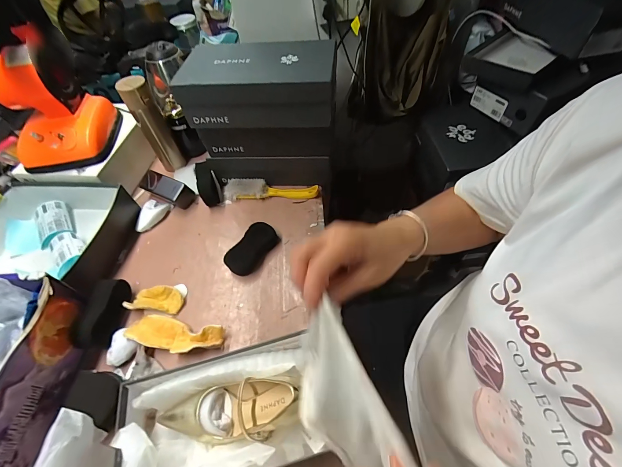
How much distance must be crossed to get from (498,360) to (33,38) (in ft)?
3.217

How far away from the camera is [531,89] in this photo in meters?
0.640

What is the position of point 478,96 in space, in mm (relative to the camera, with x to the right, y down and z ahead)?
(442, -362, 773)

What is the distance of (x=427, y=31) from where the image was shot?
82.4cm

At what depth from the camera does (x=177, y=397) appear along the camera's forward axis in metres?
0.441

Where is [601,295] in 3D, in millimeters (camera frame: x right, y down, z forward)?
(184, 39, 185)

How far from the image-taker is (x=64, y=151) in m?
0.650

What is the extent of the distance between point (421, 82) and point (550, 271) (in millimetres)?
847

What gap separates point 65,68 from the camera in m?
0.839

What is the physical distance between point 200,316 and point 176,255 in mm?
163

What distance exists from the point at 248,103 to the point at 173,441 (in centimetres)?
56.9

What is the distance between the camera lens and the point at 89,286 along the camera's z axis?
616 mm

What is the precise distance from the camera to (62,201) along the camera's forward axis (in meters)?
0.720

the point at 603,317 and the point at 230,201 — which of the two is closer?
the point at 603,317

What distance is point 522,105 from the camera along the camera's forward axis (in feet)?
2.227

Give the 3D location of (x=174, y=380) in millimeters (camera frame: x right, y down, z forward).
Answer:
(-201, 215, 428)

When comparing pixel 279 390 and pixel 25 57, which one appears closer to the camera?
pixel 279 390

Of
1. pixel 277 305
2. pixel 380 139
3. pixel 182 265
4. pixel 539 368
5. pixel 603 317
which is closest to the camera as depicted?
pixel 603 317

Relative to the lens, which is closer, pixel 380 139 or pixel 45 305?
pixel 45 305

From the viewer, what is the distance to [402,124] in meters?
1.031

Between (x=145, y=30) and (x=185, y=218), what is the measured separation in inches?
23.84

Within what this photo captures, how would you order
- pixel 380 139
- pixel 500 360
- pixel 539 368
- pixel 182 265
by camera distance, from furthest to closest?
1. pixel 380 139
2. pixel 182 265
3. pixel 500 360
4. pixel 539 368

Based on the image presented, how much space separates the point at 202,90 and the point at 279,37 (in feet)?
2.091
